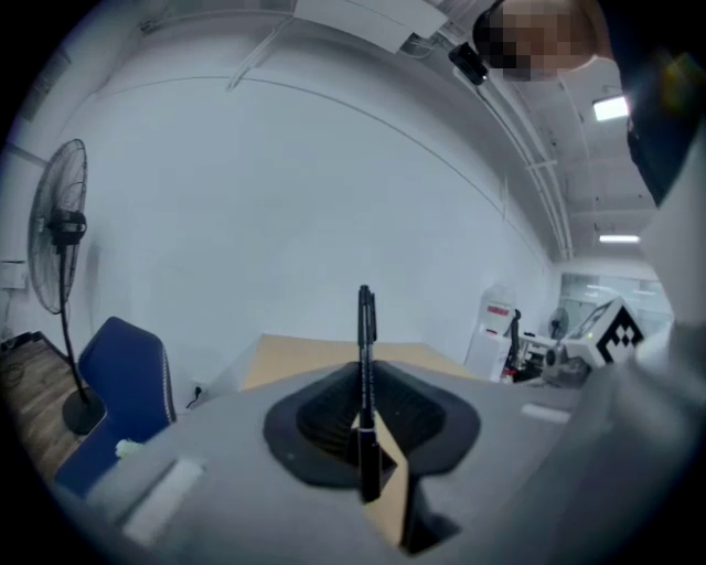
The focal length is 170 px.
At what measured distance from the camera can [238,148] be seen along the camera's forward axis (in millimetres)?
579

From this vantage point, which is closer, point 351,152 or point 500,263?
point 351,152

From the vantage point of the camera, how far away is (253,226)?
0.653 metres

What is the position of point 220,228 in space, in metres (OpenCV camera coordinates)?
(-0.624, -0.226, 0.593)

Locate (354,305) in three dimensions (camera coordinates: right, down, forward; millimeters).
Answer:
(-34, 132, 865)

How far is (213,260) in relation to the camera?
592 mm

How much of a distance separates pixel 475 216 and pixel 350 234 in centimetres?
120.9

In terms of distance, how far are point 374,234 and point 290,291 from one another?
0.523 meters

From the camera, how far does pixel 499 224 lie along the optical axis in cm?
146.5

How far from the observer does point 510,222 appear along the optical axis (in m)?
1.603

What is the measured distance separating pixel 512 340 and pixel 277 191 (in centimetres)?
251.7

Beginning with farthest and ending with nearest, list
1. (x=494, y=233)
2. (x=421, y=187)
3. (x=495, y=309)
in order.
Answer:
1. (x=494, y=233)
2. (x=495, y=309)
3. (x=421, y=187)

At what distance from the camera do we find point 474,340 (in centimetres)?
131.6

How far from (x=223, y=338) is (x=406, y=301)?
39.42 inches

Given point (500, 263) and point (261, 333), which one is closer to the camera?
point (261, 333)

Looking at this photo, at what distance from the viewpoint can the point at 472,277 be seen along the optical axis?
1279 mm

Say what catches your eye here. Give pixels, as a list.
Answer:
- marker [364, 365]

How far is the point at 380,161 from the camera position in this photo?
0.876 metres
